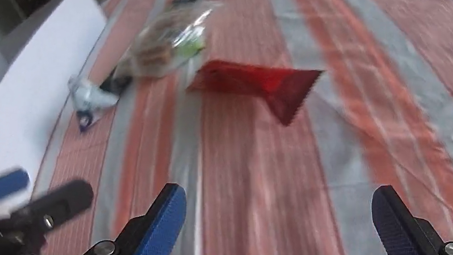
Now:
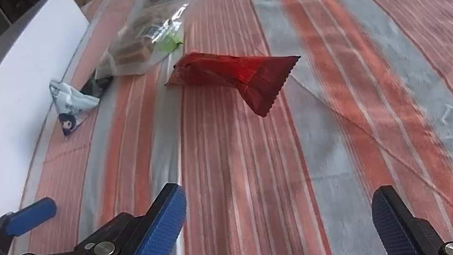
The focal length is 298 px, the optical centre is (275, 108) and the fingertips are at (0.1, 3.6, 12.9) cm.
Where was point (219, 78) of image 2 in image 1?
[244, 86]
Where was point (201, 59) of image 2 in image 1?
[227, 66]
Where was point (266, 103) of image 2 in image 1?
[290, 114]
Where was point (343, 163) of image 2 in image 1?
[359, 174]
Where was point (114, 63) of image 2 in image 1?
[135, 63]
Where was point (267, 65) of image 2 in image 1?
[291, 77]
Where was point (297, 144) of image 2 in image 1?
[316, 154]
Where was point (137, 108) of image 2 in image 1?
[157, 110]
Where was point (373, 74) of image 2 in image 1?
[389, 90]
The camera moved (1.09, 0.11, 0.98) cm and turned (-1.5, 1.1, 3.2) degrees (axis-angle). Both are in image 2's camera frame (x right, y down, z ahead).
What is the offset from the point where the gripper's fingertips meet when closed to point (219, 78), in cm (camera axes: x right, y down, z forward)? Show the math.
In image 1: (244, 86)
Lens distortion: small
Corrected for the turn = (244, 86) rotated by (1.5, -1.1, -3.2) degrees = (237, 80)
Disparity in x = 237 − 219 = 18 px
Pixels from centre = 237 − 275 = -38 px
Depth = (focal length × move right − pixels from centre × move ahead) ÷ disparity = (298 × 1.09 − (-38) × 0.98) ÷ 18 = (324.82 − (-37.24)) ÷ 18 = 362.06 ÷ 18 = 20.1 cm
Right of the camera = (x − centre x) × depth ÷ focal length = (219 − 275) × 20.1 ÷ 298 = -3.8 cm
Down from the camera = (y − centre y) × depth ÷ focal length = (78 − 108) × 20.1 ÷ 298 = -2.0 cm
Offset = (right, down, depth) − fingertips = (-3.8, -2.0, 20.1) − (0.1, 3.6, 12.9) = (-3.9, -5.6, 7.2) cm
Would closing now pinch that exact spot? no
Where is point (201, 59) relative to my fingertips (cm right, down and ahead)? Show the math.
In image 1: (227, 66)
Lens distortion: too large to triangulate
Depth ≈ 22.1 cm
Right of the camera ≈ -5.6 cm
Down from the camera ≈ -3.8 cm
Offset = (right, down, depth) − fingertips = (-5.6, -3.8, 22.1) − (0.1, 3.6, 12.9) = (-5.7, -7.4, 9.2) cm
Would closing now pinch that exact spot? no
